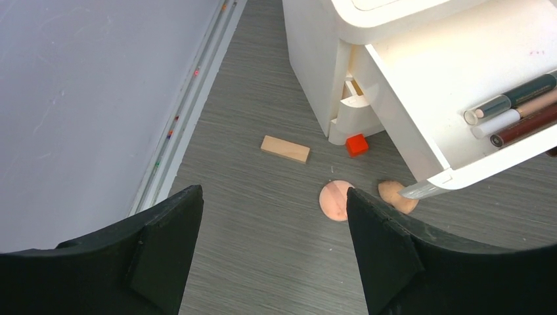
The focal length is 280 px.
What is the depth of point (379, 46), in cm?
30.3
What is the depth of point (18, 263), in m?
0.045
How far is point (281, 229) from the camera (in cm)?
42.2
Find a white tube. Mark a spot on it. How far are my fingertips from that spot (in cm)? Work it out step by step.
Where the fingertips would meet: at (273, 193), depth: about 14.9 cm
White tube: at (482, 130), depth: about 26.3 cm
Ahead = object depth - fingertip depth = 26.3 - 14.9 = 11.4 cm
Right of the fingertips: about 19.3 cm
Down from the fingertips: about -4.4 cm
Total distance = sqrt(ahead^2 + right^2 + down^2) = sqrt(11.4^2 + 19.3^2 + (-4.4)^2) = 22.8 cm
